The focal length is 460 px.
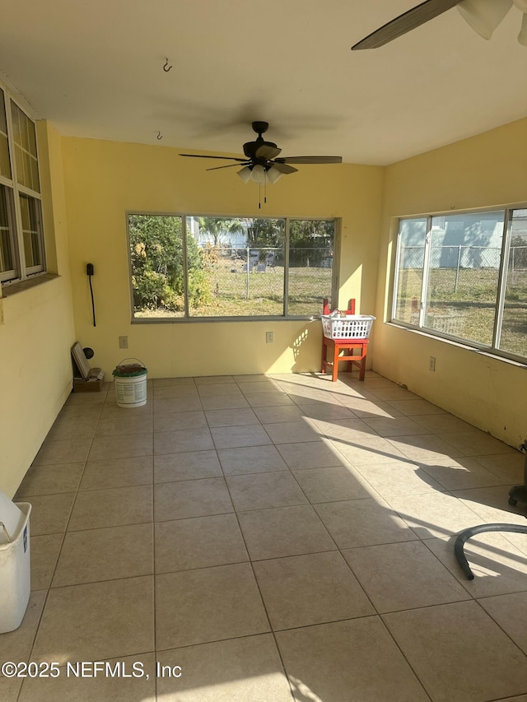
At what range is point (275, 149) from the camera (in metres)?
3.44

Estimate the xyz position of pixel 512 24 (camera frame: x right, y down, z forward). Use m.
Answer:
(1.14, -1.49, 2.09)

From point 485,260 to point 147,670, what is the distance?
3735 millimetres

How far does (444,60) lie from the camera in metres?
2.47

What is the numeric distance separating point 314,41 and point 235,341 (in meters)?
3.41

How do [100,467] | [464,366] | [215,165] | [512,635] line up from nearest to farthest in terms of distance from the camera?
[512,635]
[100,467]
[464,366]
[215,165]

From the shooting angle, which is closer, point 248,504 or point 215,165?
point 248,504

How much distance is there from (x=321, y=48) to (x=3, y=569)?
110 inches

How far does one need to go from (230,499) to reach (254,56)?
252 cm

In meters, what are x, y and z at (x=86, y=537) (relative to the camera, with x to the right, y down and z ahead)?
(-0.92, 0.97, 2.38)

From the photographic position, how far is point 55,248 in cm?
416

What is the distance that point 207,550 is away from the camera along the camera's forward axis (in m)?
2.30

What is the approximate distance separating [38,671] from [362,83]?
3.36 metres

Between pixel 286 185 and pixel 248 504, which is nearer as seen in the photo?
pixel 248 504

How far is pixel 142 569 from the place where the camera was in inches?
84.6

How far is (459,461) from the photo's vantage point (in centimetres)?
332

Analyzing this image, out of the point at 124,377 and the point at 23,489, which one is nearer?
the point at 23,489

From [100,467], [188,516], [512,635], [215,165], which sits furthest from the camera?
[215,165]

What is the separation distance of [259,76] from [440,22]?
107 cm

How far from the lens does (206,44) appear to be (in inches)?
92.7

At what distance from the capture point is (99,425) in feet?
12.7

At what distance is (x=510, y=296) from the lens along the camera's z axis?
11.9 feet

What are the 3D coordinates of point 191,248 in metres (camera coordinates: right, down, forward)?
(-0.80, -1.13, 5.08)
